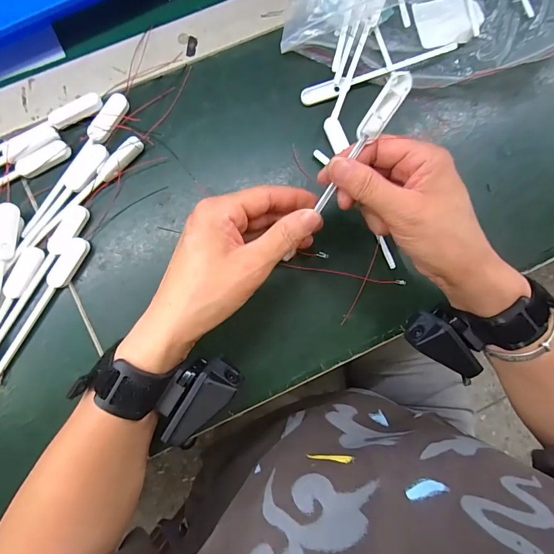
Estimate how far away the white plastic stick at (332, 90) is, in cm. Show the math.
Edges: (300, 99), (458, 45)
True span: about 15.0 cm
Span in the image = sqrt((458 - 300)^2 + (99 - 45)^2) = 167 px
Focal length: about 360 px
Depth = focal length * true span / span in the image = 360 * 15.0 / 167 = 32.3 cm
